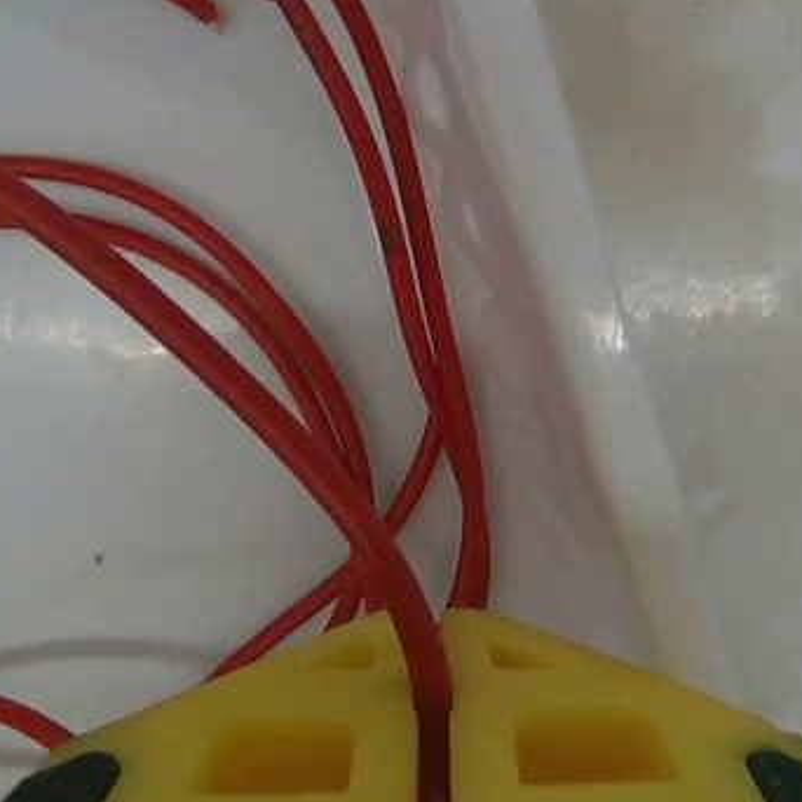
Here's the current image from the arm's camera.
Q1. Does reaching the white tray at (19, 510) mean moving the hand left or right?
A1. left

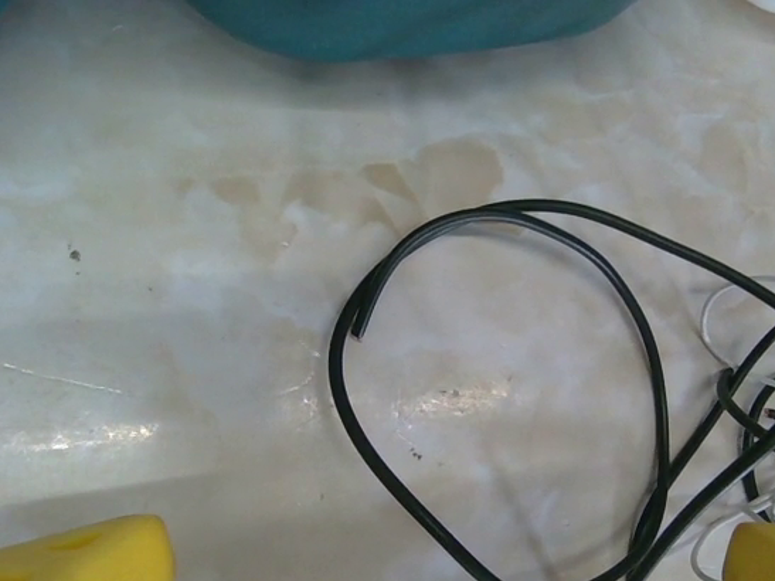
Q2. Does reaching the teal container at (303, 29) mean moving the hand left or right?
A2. left

